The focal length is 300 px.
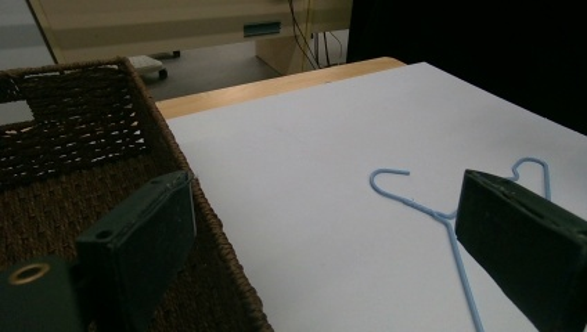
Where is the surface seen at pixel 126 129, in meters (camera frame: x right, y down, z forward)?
(-0.192, -0.042, 0.344)

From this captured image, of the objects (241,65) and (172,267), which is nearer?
(172,267)

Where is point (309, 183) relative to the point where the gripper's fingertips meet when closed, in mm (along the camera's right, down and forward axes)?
(9, 13, 244)

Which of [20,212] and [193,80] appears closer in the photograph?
[20,212]

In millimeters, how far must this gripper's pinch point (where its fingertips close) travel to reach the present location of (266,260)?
183

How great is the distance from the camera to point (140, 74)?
5.361ft

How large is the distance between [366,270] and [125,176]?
276mm

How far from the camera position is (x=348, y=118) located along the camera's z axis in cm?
48.0

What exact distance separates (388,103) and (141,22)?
113.6cm

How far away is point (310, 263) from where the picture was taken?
27.6cm

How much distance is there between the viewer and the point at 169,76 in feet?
5.81

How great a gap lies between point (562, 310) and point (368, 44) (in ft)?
5.15

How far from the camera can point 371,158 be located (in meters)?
0.41

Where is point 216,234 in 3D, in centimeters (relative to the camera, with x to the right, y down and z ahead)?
(-3.9, 3.4, 15.0)

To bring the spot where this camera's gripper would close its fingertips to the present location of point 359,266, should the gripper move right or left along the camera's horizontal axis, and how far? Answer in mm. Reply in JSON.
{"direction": "right", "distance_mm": 51}

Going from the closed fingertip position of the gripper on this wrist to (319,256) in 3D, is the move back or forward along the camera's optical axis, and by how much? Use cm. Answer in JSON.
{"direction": "forward", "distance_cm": 17.0}

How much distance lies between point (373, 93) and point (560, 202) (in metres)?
0.32

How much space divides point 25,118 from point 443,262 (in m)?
1.47

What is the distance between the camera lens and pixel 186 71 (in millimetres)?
1843

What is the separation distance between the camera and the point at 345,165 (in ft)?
1.27

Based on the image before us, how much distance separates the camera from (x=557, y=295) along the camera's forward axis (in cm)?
6.2

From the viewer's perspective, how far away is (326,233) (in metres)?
0.30

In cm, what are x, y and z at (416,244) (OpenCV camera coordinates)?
(12.4, 7.9, 30.3)

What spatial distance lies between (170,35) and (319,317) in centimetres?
137.9

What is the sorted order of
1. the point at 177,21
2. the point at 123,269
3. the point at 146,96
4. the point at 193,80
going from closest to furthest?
1. the point at 123,269
2. the point at 146,96
3. the point at 177,21
4. the point at 193,80

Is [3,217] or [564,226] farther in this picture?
[3,217]

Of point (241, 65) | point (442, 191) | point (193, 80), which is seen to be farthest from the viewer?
point (241, 65)
